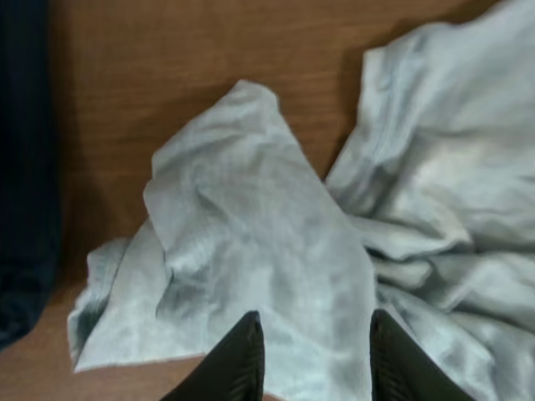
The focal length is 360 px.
Would the cloth near <501, 188> remain out ahead of the end effector after it moves 0.05 m forward? Reply YES or NO.
Answer: YES
Left of the end effector or right of it, where's the cloth near <501, 188>?
Answer: right
